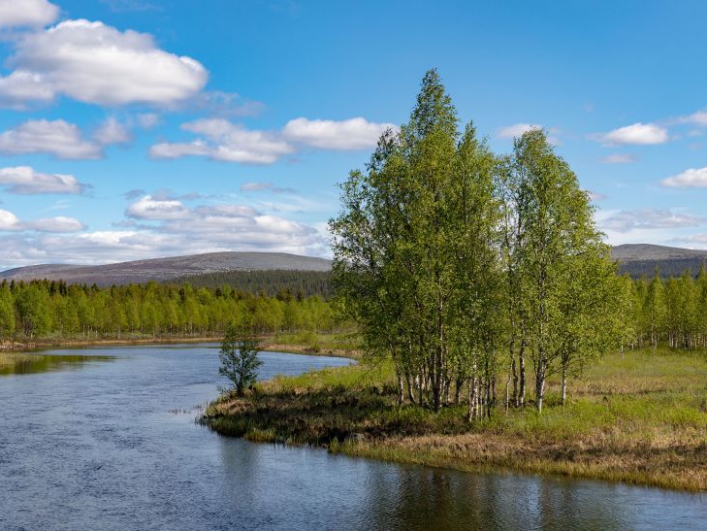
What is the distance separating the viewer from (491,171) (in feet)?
140

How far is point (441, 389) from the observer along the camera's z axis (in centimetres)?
4819

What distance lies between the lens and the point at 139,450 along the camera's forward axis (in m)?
38.1

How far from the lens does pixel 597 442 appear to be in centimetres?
3409

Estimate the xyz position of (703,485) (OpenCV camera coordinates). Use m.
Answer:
(15.63, 9.83, 27.94)

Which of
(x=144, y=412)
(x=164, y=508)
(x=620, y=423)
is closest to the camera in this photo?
(x=164, y=508)

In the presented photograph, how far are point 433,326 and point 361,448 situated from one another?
9290 mm

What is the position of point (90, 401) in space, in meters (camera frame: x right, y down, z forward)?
(-25.30, 13.07, 59.18)

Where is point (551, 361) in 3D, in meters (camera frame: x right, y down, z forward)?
(14.42, 7.00, 45.42)

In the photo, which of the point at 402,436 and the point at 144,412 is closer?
the point at 402,436

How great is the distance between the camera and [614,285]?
4560cm

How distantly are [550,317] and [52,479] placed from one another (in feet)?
103

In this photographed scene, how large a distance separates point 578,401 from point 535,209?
14399 millimetres

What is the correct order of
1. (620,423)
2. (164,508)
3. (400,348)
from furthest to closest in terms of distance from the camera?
(400,348)
(620,423)
(164,508)

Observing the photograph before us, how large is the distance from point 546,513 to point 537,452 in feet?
25.9

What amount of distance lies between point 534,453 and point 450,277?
11951 millimetres

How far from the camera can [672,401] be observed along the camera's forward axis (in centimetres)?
4536

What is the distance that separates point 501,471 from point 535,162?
22635 millimetres

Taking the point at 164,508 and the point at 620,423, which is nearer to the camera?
the point at 164,508

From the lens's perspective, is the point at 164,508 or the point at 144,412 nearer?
the point at 164,508

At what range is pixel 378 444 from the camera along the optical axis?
37.0m

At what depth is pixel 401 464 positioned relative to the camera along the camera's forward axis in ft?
110

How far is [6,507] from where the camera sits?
27257mm
